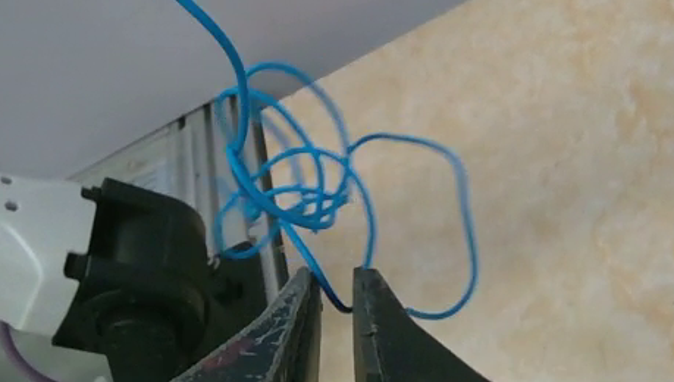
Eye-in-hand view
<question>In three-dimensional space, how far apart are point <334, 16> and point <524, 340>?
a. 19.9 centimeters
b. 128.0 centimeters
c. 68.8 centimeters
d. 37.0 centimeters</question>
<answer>d</answer>
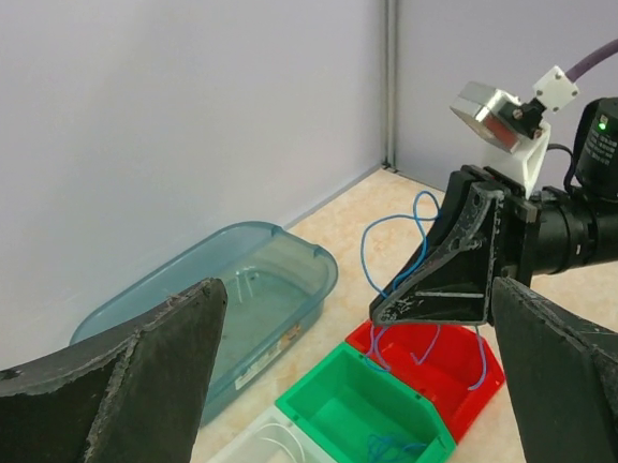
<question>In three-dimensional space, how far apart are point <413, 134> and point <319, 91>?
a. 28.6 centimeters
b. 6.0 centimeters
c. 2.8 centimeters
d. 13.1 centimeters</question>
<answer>a</answer>
